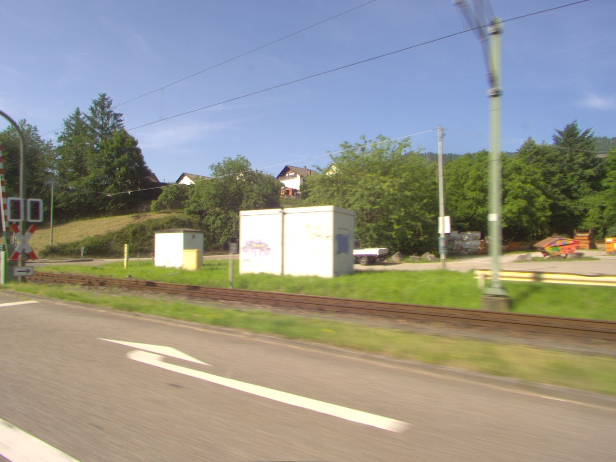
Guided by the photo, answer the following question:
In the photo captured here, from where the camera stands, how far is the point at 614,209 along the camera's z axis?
194 ft

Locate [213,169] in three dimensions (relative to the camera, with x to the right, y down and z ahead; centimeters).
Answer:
(-1497, -926, 5922)

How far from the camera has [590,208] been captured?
62.0m

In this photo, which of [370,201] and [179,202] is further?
[179,202]

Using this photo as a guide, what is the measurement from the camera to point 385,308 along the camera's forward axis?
9780 mm

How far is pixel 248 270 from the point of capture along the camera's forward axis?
18241 mm

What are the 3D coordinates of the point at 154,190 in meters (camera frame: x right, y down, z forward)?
(-28.75, -7.23, 69.01)

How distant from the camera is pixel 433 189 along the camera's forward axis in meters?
43.0

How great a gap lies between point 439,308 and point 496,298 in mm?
1549

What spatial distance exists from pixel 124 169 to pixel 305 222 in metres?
53.5

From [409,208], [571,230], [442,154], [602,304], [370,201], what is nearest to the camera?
[602,304]

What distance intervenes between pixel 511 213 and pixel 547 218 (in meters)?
5.39

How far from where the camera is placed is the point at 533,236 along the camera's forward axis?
64512 mm

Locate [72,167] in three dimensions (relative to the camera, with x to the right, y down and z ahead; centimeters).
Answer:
(-3921, -1021, 6075)

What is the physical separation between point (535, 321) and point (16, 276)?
16505 millimetres

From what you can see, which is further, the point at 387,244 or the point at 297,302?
the point at 387,244

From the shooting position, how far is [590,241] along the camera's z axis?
5663 centimetres

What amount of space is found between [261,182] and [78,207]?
102 ft

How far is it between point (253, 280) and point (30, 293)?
27.1 ft

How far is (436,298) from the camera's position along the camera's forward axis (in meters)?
12.1

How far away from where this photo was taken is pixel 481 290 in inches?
478

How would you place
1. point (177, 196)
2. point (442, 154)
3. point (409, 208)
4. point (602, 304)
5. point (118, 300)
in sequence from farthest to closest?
point (177, 196)
point (409, 208)
point (442, 154)
point (602, 304)
point (118, 300)

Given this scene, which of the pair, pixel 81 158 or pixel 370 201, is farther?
pixel 81 158
